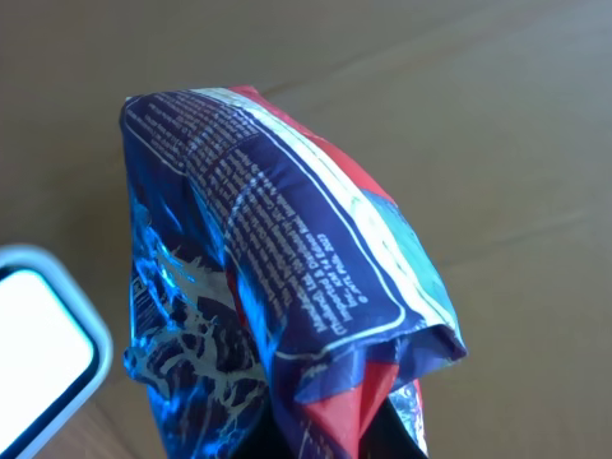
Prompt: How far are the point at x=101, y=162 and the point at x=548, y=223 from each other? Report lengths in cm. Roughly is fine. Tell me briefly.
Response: The distance of the point at x=101, y=162 from the point at x=548, y=223 is about 29cm.

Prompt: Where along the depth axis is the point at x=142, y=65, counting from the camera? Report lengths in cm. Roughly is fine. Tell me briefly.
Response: Measured from the camera, the point at x=142, y=65 is 25cm away.

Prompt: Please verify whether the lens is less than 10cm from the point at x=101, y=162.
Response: no

